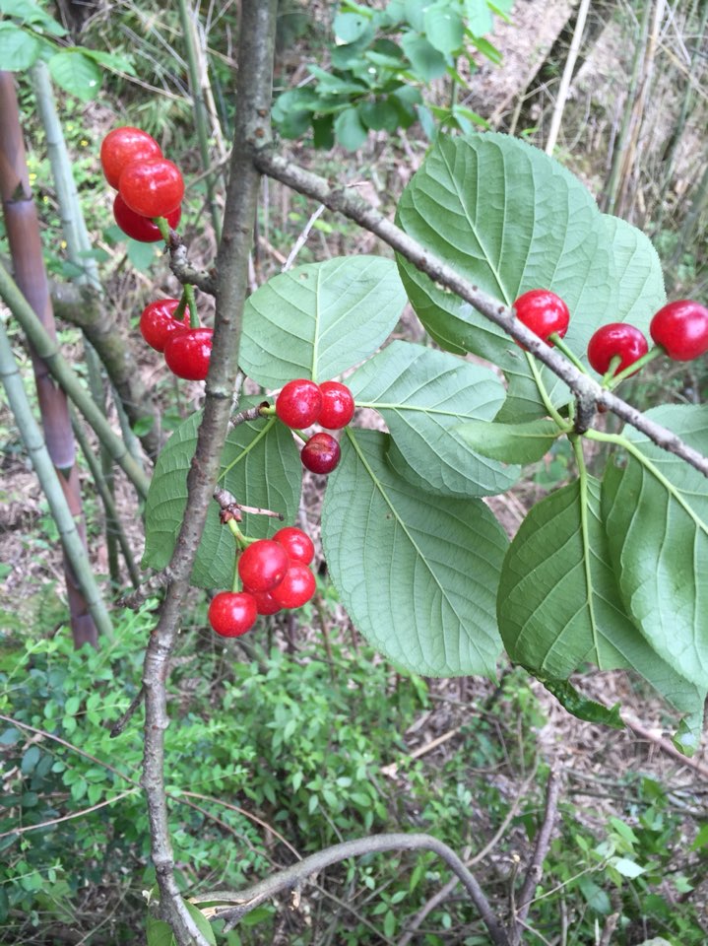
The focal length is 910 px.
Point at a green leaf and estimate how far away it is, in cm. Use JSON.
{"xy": [507, 251], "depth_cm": 23.6}
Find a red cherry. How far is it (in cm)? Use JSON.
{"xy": [141, 223], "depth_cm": 22.4}
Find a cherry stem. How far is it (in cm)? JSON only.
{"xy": [636, 366], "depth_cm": 20.3}
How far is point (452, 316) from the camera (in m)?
0.238
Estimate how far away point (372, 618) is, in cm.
27.2
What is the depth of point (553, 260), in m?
0.237
